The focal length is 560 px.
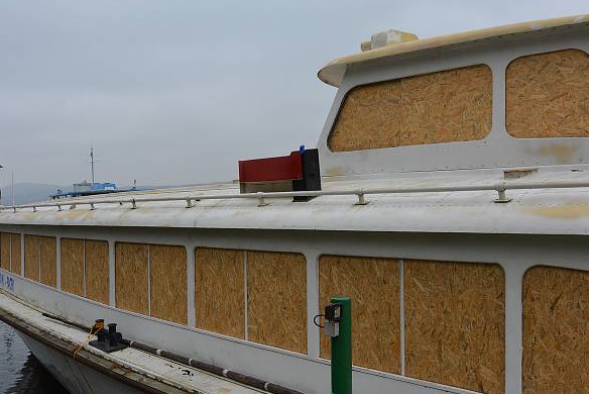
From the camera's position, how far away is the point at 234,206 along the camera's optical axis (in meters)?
6.17

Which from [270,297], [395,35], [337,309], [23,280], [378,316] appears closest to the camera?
[337,309]

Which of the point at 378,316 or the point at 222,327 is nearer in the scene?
the point at 378,316

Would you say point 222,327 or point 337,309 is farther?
point 222,327

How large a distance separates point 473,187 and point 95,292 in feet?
21.3

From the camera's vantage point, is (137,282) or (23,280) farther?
(23,280)

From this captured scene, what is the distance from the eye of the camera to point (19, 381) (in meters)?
12.9

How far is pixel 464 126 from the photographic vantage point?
19.6ft

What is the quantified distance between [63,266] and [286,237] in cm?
576

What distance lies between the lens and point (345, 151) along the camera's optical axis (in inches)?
277

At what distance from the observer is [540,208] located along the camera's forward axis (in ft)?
12.4

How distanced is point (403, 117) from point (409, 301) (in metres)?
2.68

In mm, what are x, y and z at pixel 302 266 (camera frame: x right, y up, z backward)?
(75, -666, -5335)

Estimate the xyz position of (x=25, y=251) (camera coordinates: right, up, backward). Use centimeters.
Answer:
(-538, -109, -1139)

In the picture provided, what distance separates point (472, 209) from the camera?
4095 mm

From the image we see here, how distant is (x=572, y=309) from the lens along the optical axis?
145 inches

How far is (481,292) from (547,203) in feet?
2.68

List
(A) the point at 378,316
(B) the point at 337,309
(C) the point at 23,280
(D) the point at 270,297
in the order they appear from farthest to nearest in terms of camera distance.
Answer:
1. (C) the point at 23,280
2. (D) the point at 270,297
3. (A) the point at 378,316
4. (B) the point at 337,309

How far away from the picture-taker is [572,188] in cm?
410

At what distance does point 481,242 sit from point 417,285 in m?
0.67

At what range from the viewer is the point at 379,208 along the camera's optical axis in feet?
15.4

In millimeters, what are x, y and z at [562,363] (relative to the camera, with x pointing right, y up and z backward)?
(1842, -1141, -3704)

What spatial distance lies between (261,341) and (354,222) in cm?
184
